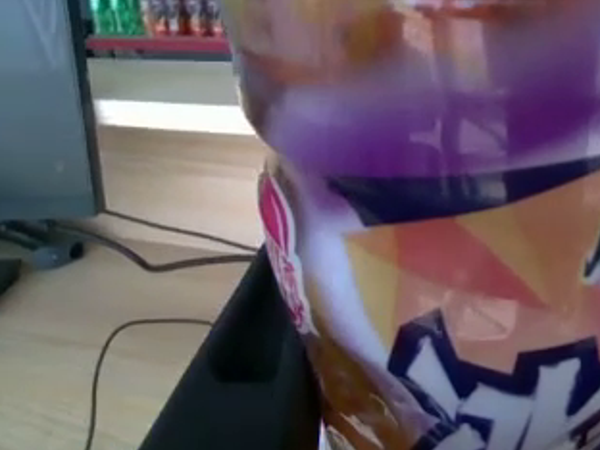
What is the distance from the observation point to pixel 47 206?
16.90 inches

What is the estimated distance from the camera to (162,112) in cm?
44.1

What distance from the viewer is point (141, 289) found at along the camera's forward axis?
548 mm

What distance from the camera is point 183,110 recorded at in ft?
1.421

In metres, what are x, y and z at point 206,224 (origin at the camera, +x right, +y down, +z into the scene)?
(-0.075, -0.001, 0.558)

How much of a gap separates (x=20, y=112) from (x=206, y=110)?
0.107 meters

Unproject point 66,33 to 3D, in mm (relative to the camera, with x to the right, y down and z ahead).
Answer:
(-133, -113, 398)

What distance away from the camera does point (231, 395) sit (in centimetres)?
7.9

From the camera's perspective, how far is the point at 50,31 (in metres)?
0.398

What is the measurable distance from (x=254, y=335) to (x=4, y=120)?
376 millimetres

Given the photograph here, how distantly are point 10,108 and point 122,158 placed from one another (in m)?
0.155

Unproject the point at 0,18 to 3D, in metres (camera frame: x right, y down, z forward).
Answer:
(-0.169, -0.120, 0.401)

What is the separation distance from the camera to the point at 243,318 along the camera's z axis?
3.60 inches

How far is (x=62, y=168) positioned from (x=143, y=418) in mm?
165

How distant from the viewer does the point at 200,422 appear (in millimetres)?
75

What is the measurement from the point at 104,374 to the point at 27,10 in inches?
9.46

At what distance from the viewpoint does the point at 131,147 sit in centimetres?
55.6
